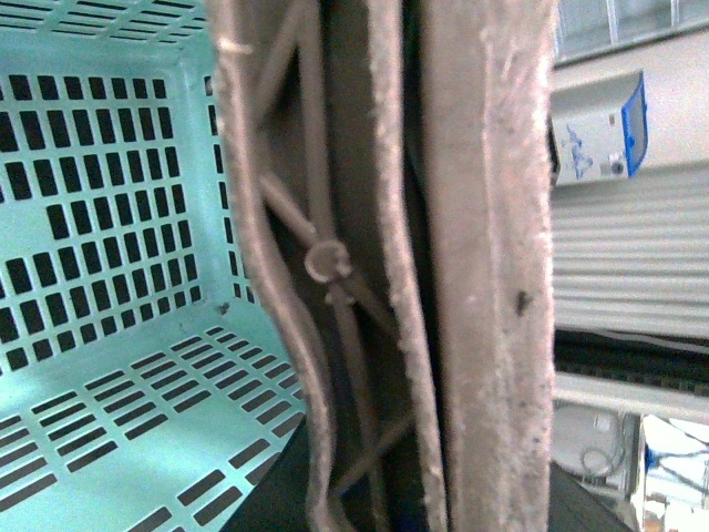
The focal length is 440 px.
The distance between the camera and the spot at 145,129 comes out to 11.8 inches.
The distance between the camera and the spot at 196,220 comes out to 13.4 inches.
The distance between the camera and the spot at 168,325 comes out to 13.3 inches.
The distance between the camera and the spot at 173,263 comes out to 13.2 inches.
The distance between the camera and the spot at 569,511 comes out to 2.6 inches.
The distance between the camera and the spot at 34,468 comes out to 9.0 inches.
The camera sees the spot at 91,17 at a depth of 9.2 inches.
